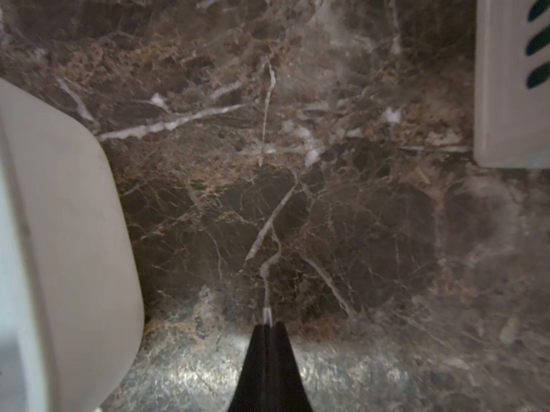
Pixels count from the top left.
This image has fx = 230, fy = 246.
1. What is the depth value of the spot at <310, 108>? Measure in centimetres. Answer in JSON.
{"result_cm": 12.2}
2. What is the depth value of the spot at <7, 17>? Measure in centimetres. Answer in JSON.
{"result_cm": 13.5}
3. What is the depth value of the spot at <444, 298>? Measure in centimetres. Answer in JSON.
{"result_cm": 11.5}
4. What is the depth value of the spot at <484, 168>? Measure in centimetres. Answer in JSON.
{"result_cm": 11.6}
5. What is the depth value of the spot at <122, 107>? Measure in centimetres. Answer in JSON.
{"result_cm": 12.9}
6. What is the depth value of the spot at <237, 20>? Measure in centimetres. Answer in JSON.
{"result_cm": 12.6}
